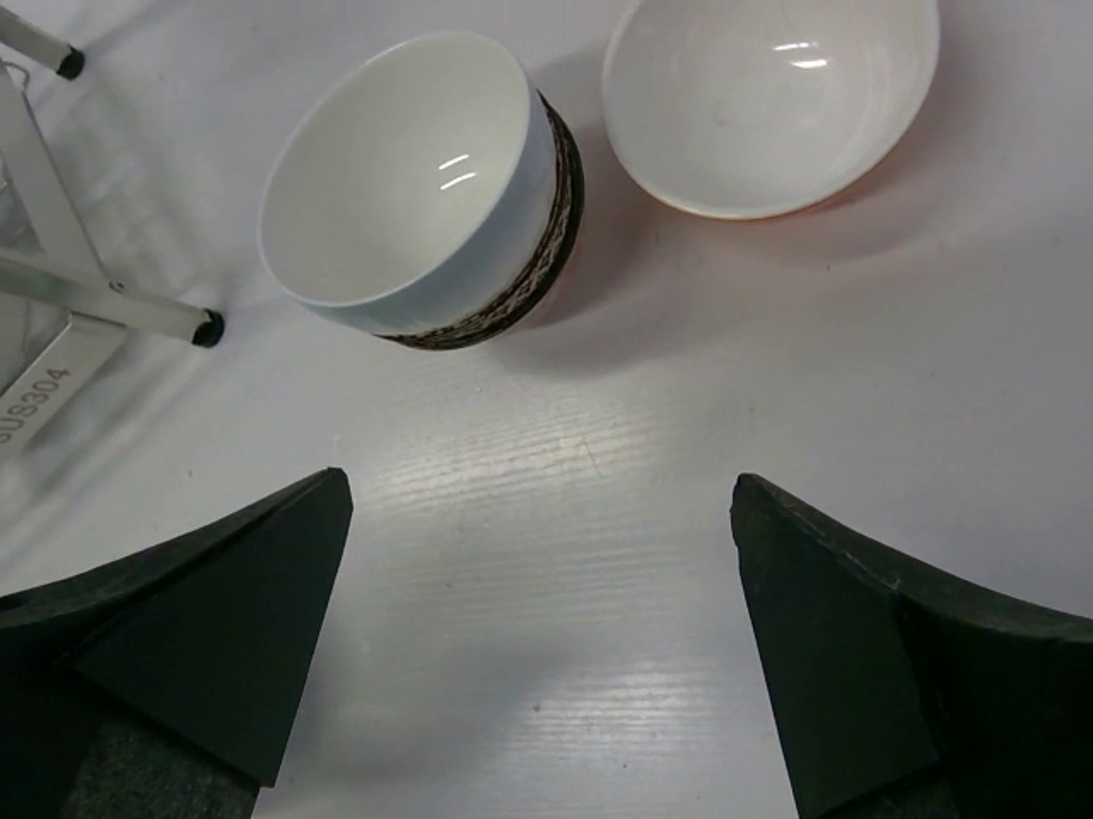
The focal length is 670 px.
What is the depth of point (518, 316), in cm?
26.2
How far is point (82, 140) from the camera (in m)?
0.472
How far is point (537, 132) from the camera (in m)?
0.219
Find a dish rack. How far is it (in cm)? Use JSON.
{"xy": [70, 316], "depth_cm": 33.4}
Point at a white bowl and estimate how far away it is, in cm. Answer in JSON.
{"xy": [748, 110], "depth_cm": 29.6}
